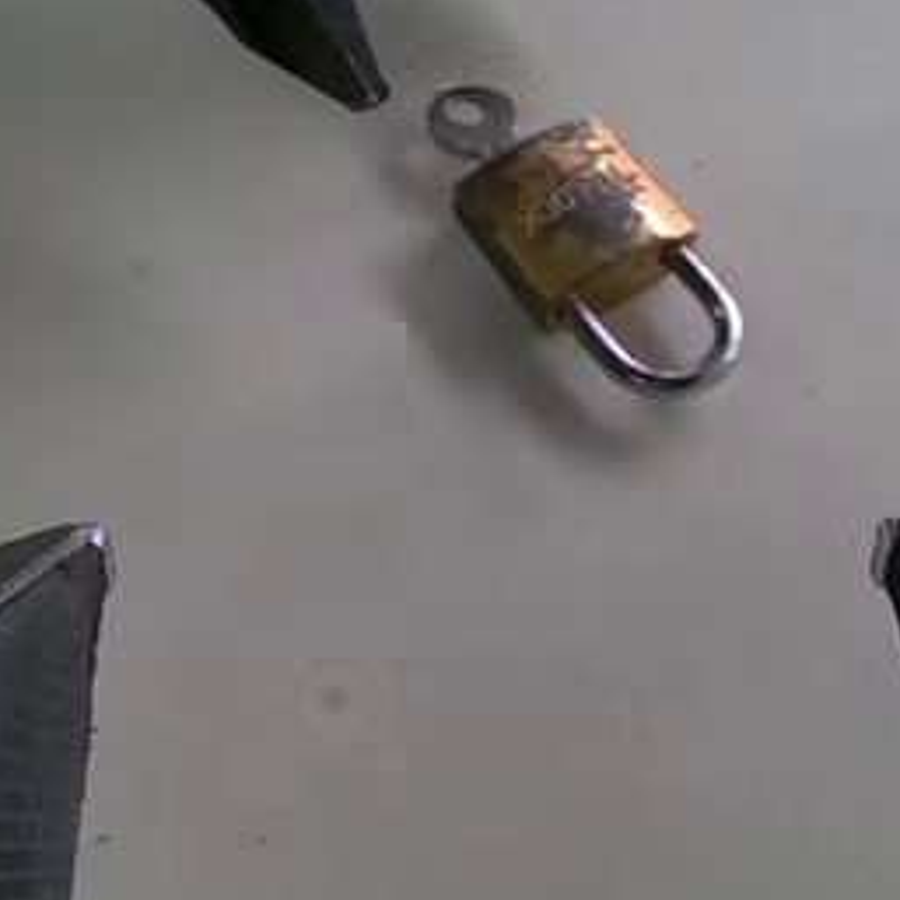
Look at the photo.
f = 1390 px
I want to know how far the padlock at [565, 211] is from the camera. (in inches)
7.1 inches
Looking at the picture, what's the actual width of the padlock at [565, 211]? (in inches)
1.0 inches
